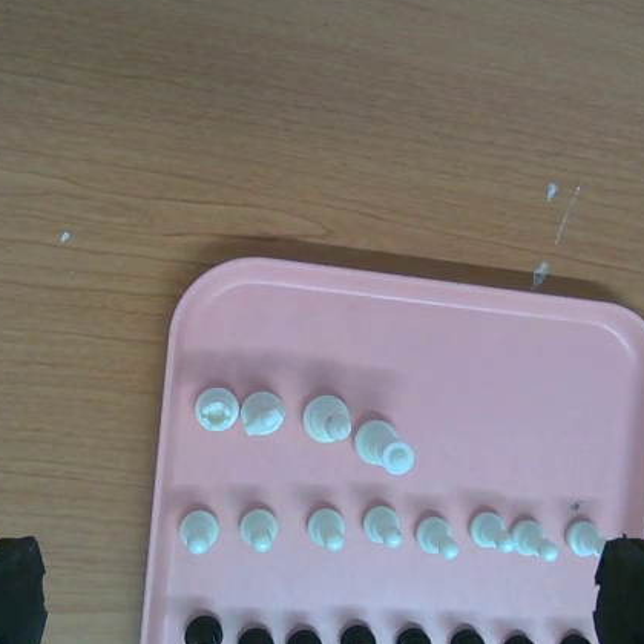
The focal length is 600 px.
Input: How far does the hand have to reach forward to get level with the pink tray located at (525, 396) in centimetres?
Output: 16.8 cm
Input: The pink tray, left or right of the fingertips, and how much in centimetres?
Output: right 9.3 cm
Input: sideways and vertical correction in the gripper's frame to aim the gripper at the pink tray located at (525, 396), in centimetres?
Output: right 9.3 cm, down 5.7 cm
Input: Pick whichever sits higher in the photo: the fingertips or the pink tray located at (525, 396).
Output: the pink tray located at (525, 396)
